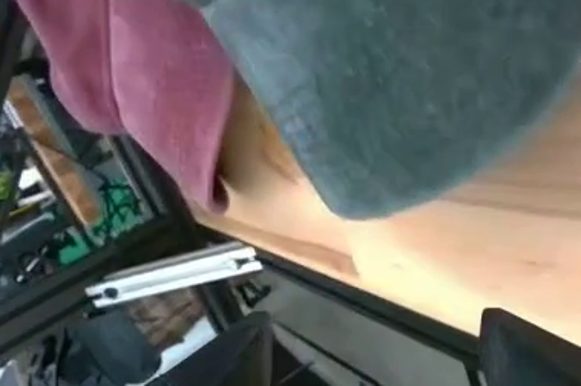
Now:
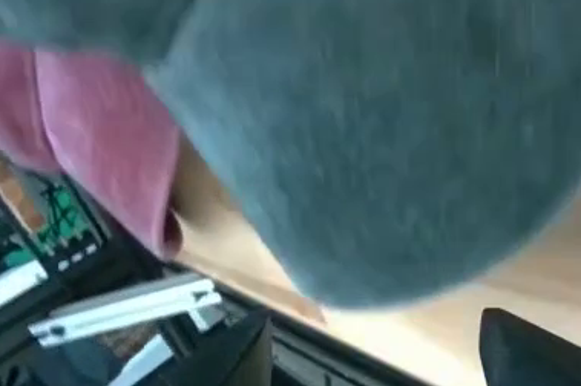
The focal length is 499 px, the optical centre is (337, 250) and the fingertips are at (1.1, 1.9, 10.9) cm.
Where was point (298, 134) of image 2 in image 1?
[334, 38]
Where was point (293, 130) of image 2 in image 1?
[331, 36]
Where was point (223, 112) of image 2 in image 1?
[273, 30]
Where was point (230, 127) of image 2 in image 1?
[278, 44]
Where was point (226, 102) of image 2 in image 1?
[276, 19]
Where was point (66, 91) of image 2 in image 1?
[134, 46]
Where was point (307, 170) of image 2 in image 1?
[341, 73]
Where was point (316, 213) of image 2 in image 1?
[348, 116]
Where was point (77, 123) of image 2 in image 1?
[142, 80]
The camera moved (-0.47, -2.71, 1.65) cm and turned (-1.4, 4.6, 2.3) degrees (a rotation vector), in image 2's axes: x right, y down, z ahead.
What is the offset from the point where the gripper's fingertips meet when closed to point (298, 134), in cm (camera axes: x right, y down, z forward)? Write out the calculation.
Same point in image 1: (334, 38)
Lens distortion: small
Without the rotation = (334, 38) rotated by (1.4, -4.6, -2.3) degrees = (285, 24)
Disparity in y = 24 - 134 = -110 px
Pixels from centre = 24 - 250 = -226 px
Depth = (focal length × move down - pixels from centre × move ahead) / disparity = (499 × (-2.71) - (-226) × 1.65) / (-110) = (-1352.29 - (-372.9)) / (-110) = -979.39 / (-110) = 8.9 cm
Right of the camera = (x - centre x) × depth / focal length = (298 - 337) × 8.9 / 499 = -0.7 cm
Down from the camera = (y - centre y) × depth / focal length = (134 - 250) × 8.9 / 499 = -2.1 cm
From the fingertips = (right, down, depth) - fingertips = (-0.7, -2.1, 8.9) - (1.1, 1.9, 10.9) = (-1.8, -4.0, -2.0) cm
Is that point where the fingertips would close? no
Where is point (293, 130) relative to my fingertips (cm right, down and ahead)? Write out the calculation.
Same point in image 1: (331, 36)
Lens distortion: small
Without the rotation = (331, 36) rotated by (1.4, -4.6, -2.3) degrees = (282, 22)
Disparity in y = 22 - 130 = -108 px
Pixels from centre = 22 - 250 = -228 px
Depth = (focal length × move down - pixels from centre × move ahead) / disparity = (499 × (-2.71) - (-228) × 1.65) / (-108) = (-1352.29 - (-376.2)) / (-108) = -976.09 / (-108) = 9.0 cm
Right of the camera = (x - centre x) × depth / focal length = (293 - 337) × 9.0 / 499 = -0.8 cm
Down from the camera = (y - centre y) × depth / focal length = (130 - 250) × 9.0 / 499 = -2.2 cm
From the fingertips = (right, down, depth) - fingertips = (-0.8, -2.2, 9.0) - (1.1, 1.9, 10.9) = (-1.9, -4.1, -1.9) cm
Is that point where the fingertips would close? no
